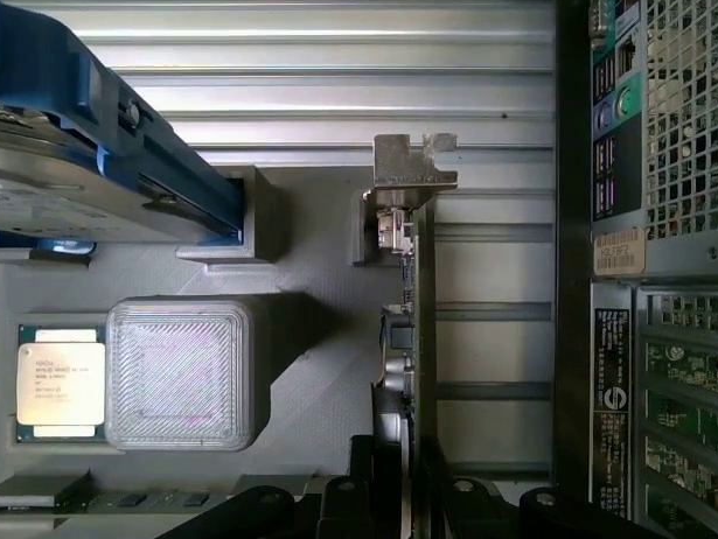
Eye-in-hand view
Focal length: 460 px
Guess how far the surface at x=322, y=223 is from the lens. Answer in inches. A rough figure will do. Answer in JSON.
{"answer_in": 9}

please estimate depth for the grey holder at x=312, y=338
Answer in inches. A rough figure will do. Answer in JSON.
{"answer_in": 9}

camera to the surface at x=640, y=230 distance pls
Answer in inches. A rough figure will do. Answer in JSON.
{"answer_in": 7}

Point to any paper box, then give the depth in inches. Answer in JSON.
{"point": null, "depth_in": null}

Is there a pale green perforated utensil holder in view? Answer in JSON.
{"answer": false}

